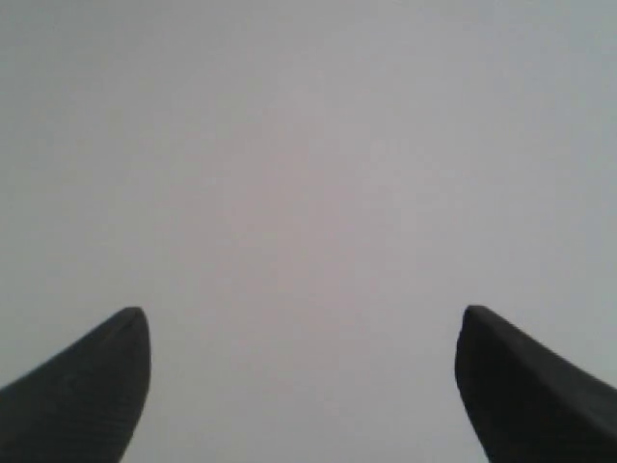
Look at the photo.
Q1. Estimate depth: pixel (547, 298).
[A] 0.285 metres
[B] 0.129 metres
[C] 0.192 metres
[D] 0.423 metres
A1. D

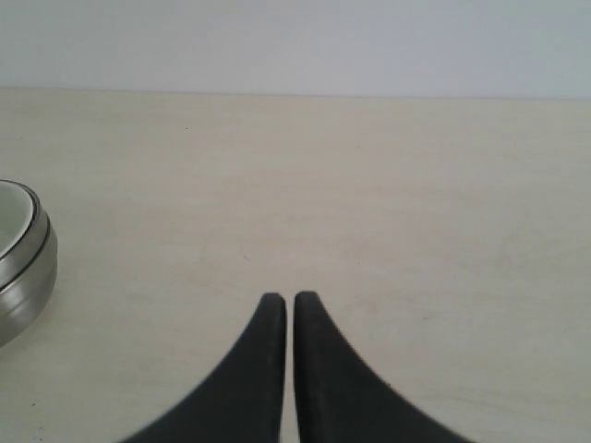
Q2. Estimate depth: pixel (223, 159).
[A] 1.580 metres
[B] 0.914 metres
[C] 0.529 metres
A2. C

